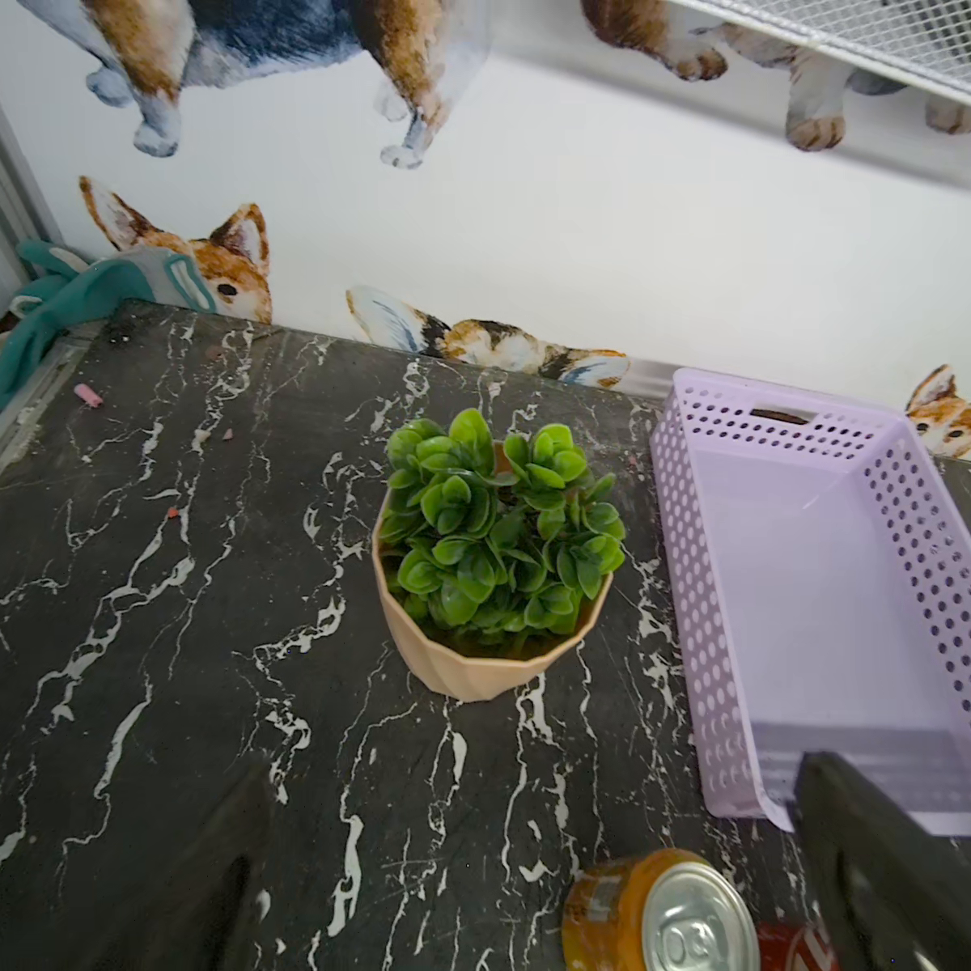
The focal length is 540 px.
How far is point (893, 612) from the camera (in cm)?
50.0
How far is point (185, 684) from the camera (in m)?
0.341
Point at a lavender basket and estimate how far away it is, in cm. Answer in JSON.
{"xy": [854, 645], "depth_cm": 47.1}
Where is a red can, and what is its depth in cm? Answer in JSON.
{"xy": [789, 939], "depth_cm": 6.6}
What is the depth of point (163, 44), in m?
0.375
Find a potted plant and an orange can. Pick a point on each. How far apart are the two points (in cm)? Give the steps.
Potted plant: at (498, 554), depth: about 27.3 cm
Orange can: at (654, 912), depth: about 23.6 cm
Gap in the image plane: about 15.8 cm
Depth gap = 27.3 - 23.6 = 3.7 cm
Total distance = sqrt(gap in the image plane^2 + depth gap^2) = sqrt(15.8^2 + 3.7^2) = 16.2 cm
